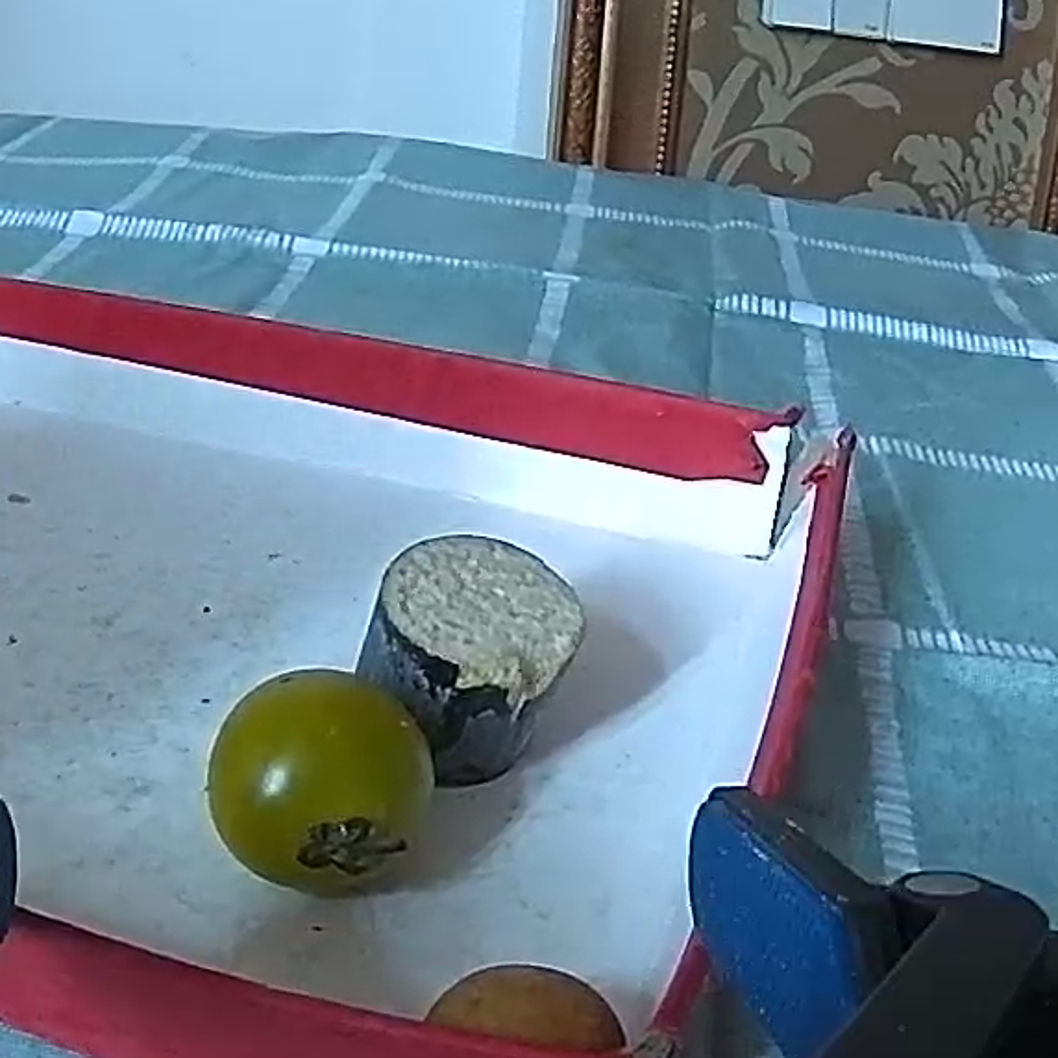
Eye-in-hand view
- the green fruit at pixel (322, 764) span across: 0.03 m
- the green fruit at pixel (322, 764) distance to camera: 0.20 m
